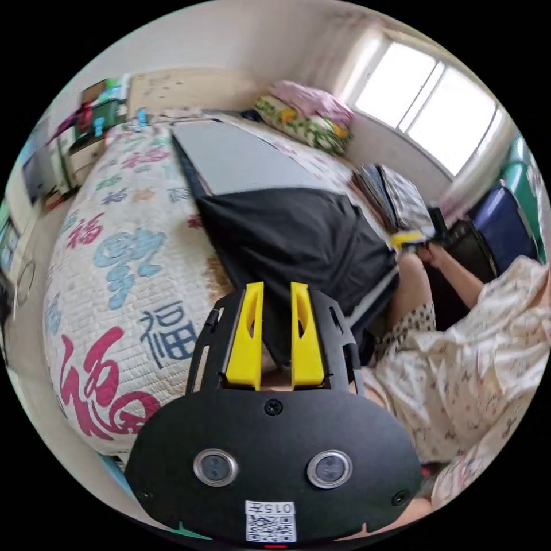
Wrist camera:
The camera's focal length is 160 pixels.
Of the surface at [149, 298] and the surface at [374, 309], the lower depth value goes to the surface at [149, 298].
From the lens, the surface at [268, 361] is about 34.7 cm away.
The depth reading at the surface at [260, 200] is 50.9 cm.
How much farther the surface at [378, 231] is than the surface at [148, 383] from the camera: 63.9 cm.
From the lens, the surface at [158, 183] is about 48.2 cm away.
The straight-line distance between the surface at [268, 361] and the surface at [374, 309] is 39.2 cm.
